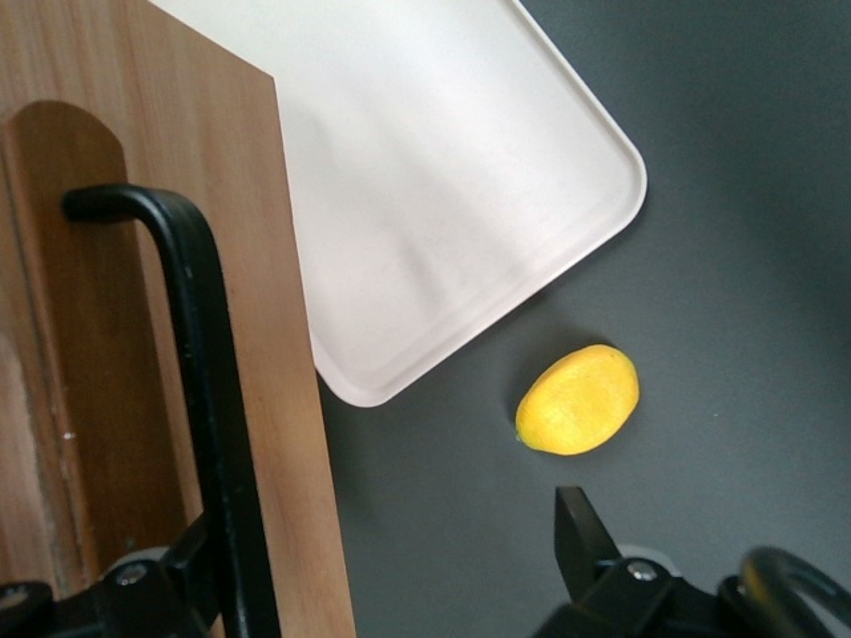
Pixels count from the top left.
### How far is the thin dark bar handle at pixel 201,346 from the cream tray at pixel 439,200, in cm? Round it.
Approx. 27 centimetres.

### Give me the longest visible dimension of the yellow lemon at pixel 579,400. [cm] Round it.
Approx. 8 centimetres.

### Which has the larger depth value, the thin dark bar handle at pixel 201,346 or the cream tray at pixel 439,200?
The cream tray.

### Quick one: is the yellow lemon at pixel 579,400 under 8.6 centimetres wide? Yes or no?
Yes.

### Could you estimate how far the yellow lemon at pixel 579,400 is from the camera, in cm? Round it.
Approx. 31 centimetres.

